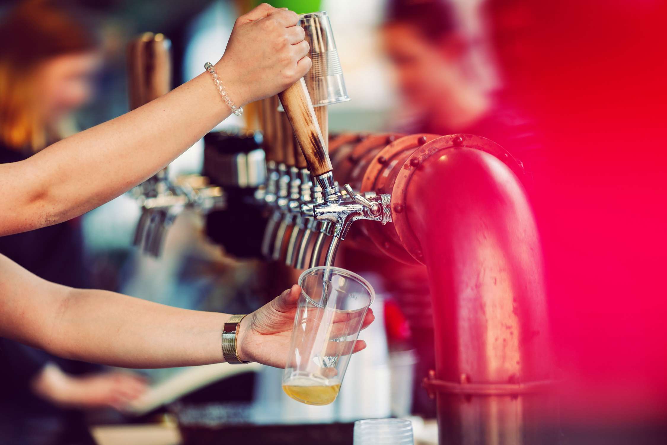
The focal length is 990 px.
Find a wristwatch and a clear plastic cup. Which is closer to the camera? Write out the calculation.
Wristwatch: pixel (231, 340), depth ~ 109.6 cm
Clear plastic cup: pixel (324, 333), depth ~ 90.5 cm
Comparison: 90.5 < 109.6
Closer: clear plastic cup
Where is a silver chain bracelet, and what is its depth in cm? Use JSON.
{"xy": [222, 89], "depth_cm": 94.9}
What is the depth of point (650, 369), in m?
1.438
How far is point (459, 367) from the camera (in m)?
0.883
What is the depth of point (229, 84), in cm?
94.9
